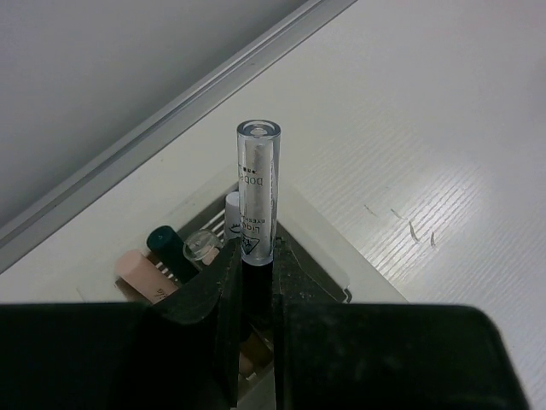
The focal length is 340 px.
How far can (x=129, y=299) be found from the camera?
0.483ft

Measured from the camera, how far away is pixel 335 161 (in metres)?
0.306

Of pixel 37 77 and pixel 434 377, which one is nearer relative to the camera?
pixel 434 377

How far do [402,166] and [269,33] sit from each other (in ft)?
0.692

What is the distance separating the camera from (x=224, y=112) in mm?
329

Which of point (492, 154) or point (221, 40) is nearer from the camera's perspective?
point (492, 154)

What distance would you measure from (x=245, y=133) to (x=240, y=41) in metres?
0.327

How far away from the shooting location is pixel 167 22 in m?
0.309

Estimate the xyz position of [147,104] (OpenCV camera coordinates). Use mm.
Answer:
(-138, -107, 354)

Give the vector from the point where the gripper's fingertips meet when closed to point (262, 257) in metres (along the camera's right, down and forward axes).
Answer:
(0.001, 0.001, -0.022)

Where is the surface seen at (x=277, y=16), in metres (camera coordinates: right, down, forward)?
(0.002, -0.221, 0.389)

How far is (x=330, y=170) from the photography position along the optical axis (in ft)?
0.995

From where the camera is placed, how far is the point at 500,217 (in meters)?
0.279

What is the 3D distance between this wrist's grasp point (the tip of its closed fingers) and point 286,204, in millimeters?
25

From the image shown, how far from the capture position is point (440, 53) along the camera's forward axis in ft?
1.111

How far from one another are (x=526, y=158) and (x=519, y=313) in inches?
5.38

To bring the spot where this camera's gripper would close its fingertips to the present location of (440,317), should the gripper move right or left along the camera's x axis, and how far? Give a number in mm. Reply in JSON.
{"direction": "right", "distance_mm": 23}

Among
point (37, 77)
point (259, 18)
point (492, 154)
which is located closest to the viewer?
point (37, 77)

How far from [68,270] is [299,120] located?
0.810 feet

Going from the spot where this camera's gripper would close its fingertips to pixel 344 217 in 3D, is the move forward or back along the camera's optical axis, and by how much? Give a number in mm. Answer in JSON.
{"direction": "forward", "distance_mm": 139}

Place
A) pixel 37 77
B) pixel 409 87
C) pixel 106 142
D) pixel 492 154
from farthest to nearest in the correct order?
pixel 106 142 > pixel 409 87 > pixel 492 154 > pixel 37 77

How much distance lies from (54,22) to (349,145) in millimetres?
256

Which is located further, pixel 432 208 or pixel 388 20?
pixel 388 20

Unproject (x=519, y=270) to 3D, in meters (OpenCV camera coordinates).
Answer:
(0.194, 0.052, 0.264)

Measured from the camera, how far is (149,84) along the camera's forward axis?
1.122ft

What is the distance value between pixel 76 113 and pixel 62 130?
21mm

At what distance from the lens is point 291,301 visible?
82mm
